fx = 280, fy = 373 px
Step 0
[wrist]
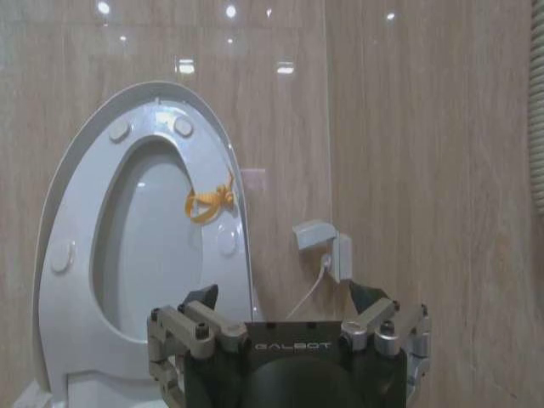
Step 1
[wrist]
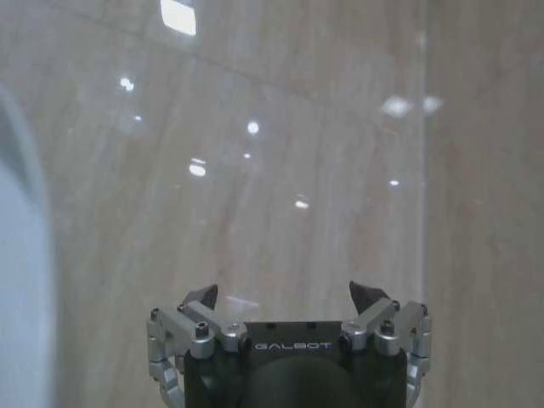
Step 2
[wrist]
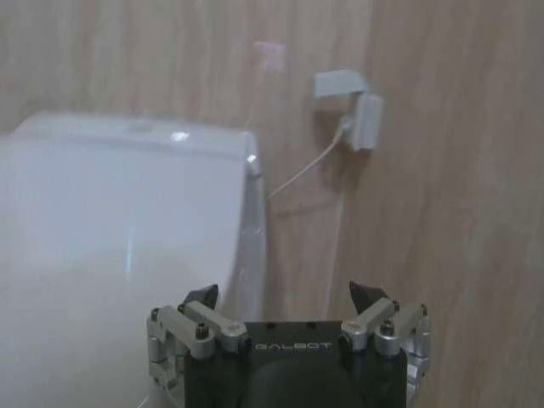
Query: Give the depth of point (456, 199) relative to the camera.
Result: About 375 mm.
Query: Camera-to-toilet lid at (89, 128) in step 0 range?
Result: 581 mm.
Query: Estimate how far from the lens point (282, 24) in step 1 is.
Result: Its depth is about 634 mm.
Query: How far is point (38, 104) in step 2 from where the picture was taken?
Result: That's 655 mm.
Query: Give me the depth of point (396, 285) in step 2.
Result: The camera is 511 mm from point (396, 285) in step 2.
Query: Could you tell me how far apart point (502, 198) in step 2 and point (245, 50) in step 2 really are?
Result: Approximately 585 mm.
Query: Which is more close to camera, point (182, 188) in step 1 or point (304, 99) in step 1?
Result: That would be point (182, 188) in step 1.
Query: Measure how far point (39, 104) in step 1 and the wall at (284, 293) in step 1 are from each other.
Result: Roughly 510 mm.
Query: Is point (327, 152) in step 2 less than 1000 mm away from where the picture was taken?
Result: yes
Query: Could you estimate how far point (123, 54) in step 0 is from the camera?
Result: 830 mm or so.
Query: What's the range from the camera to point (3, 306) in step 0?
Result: Roughly 760 mm from the viewpoint.
